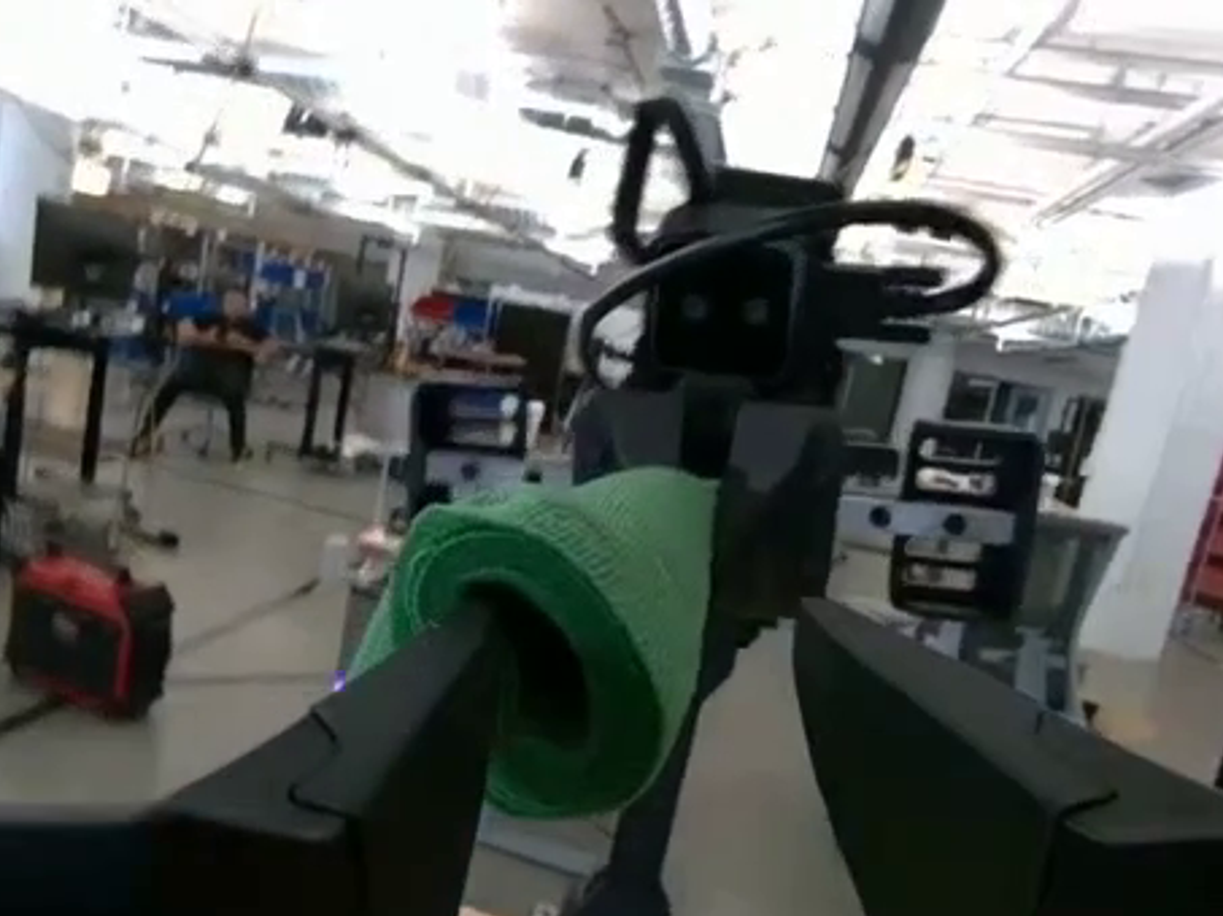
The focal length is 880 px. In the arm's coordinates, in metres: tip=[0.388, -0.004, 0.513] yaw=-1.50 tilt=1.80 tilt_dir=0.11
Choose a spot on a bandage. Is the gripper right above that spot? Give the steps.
Bandage: at (562, 622)
Spot straight below the gripper: (647, 646)
Error right in the picture ≈ -0.011 m
Error up in the picture ≈ -0.004 m
Picture right, in the arm's axes = (cos(yaw), sin(yaw)) = (cos(-1.50), sin(-1.50)) = (0.071, -0.997)
Picture up, in the arm's axes = (-sin(yaw), cos(yaw)) = (0.997, 0.071)
Move = error right × picture right + error up × picture up = -0.011 × (0.071, -0.997) + (-0.004) × (0.997, 0.071) = (-0.005, 0.011) m
Target = tip + move = (0.388, -0.004) + (-0.005, 0.011) = (0.383, 0.007) m
Length of the move = √((-0.005)² + 0.011²) = 0.012 m
Lined up (within 0.02 m)? 0.012 < 0.02, so yes
